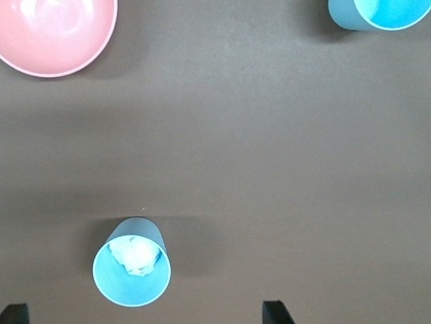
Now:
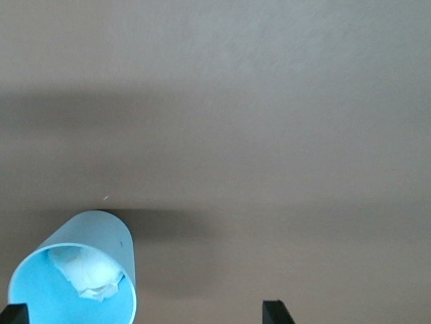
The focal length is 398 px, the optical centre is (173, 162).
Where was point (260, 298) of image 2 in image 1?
[249, 276]
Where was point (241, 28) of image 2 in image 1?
[230, 98]
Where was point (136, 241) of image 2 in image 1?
[164, 237]
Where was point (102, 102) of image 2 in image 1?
[142, 146]
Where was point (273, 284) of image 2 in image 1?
[257, 265]
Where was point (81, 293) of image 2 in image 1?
[130, 272]
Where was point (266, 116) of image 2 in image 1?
[248, 153]
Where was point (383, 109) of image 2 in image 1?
[324, 146]
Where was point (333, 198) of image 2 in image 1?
[294, 205]
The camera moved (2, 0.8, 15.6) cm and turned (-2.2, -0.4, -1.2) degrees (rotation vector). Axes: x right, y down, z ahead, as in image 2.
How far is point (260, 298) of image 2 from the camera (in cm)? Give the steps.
Same point in image 1: (249, 276)
Lens distortion: small
With the camera's turn undone = (249, 276) rotated by (2.2, 0.4, 1.2) degrees = (249, 261)
Parallax in y = 261 - 298 = -37 px
Pixels from centre = 261 - 162 = 99 px
Depth = (focal length * move down - pixels from centre * move ahead) / parallax = (398 * 0.8 - 99 * 15.6) / (-37) = (318.4 - 1544.4) / (-37) = -1226 / (-37) = 33.1 cm
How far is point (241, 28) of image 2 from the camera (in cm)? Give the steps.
Same point in image 1: (230, 98)
Lens distortion: small
With the camera's turn undone = (230, 98) rotated by (2.2, 0.4, 1.2) degrees = (235, 83)
Parallax in y = 83 - 28 = 55 px
Pixels from centre = 83 - 162 = -79 px
Depth = (focal length * move down - pixels from centre * move ahead) / parallax = (398 * 0.8 - (-79) * 15.6) / 55 = (318.4 - (-1232.4)) / 55 = 1550.8 / 55 = 28.2 cm
